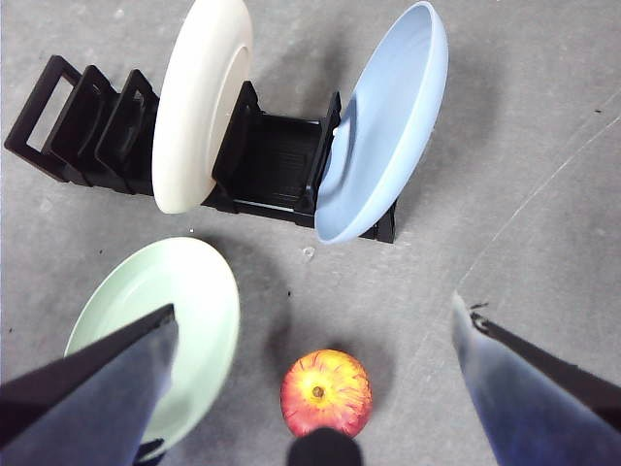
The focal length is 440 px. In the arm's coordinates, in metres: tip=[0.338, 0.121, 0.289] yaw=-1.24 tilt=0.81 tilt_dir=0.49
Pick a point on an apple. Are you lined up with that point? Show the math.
Apple: pixel (326, 393)
Where the gripper would land if lowered vertically: (362, 384)
Gap right in the image ~ -0.027 m
Gap up in the image ~ -0.007 m
Image right, in the arm's axes = (cos(yaw), sin(yaw)) = (cos(-1.24), sin(-1.24)) = (0.325, -0.946)
Image up, in the arm's axes = (-sin(yaw), cos(yaw)) = (0.946, 0.325)
Move = gap right * image right + gap up * image up = -0.027 * (0.325, -0.946) + (-0.007) * (0.946, 0.325) = (-0.015, 0.023) m
Target = tip + move = (0.338, 0.121) + (-0.015, 0.023) = (0.323, 0.144) m
Distance to move = sqrt((-0.015)**2 + 0.023**2) = 0.027 m
Lined up (within 0.02 m)? 0.027 >= 0.02, so no
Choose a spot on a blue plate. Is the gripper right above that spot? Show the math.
Blue plate: pixel (383, 125)
Where the gripper would land if lowered vertically: (362, 384)
Gap right in the image ~ 0.027 m
Gap up in the image ~ 0.208 m
Image right, in the arm's axes = (cos(yaw), sin(yaw)) = (cos(-1.24), sin(-1.24)) = (0.325, -0.946)
Image up, in the arm's axes = (-sin(yaw), cos(yaw)) = (0.946, 0.325)
Move = gap right * image right + gap up * image up = 0.027 * (0.325, -0.946) + 0.208 * (0.946, 0.325) = (0.206, 0.042) m
Target = tip + move = (0.338, 0.121) + (0.206, 0.042) = (0.544, 0.163) m
Distance to move = sqrt(0.206**2 + 0.042**2) = 0.210 m
Lined up (within 0.02 m)? 0.210 >= 0.02, so no
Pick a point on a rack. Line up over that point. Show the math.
Rack: pixel (277, 169)
Where the gripper would land if lowered vertically: (362, 384)
Gap right in the image ~ -0.085 m
Gap up in the image ~ 0.220 m
Image right, in the arm's axes = (cos(yaw), sin(yaw)) = (cos(-1.24), sin(-1.24)) = (0.325, -0.946)
Image up, in the arm's axes = (-sin(yaw), cos(yaw)) = (0.946, 0.325)
Move = gap right * image right + gap up * image up = -0.085 * (0.325, -0.946) + 0.220 * (0.946, 0.325) = (0.180, 0.152) m
Target = tip + move = (0.338, 0.121) + (0.180, 0.152) = (0.518, 0.273) m
Distance to move = sqrt(0.180**2 + 0.152**2) = 0.236 m
Lined up already (within 0.02 m)? 0.236 >= 0.02, so no
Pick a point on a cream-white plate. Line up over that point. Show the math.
Cream-white plate: pixel (199, 102)
Where the gripper would land if lowered vertically: (362, 384)
Gap right in the image ~ -0.098 m
Gap up in the image ~ 0.173 m
Image right, in the arm's axes = (cos(yaw), sin(yaw)) = (cos(-1.24), sin(-1.24)) = (0.325, -0.946)
Image up, in the arm's axes = (-sin(yaw), cos(yaw)) = (0.946, 0.325)
Move = gap right * image right + gap up * image up = -0.098 * (0.325, -0.946) + 0.173 * (0.946, 0.325) = (0.132, 0.149) m
Target = tip + move = (0.338, 0.121) + (0.132, 0.149) = (0.470, 0.270) m
Distance to move = sqrt(0.132**2 + 0.149**2) = 0.199 m
Lined up already (within 0.02 m)? 0.199 >= 0.02, so no
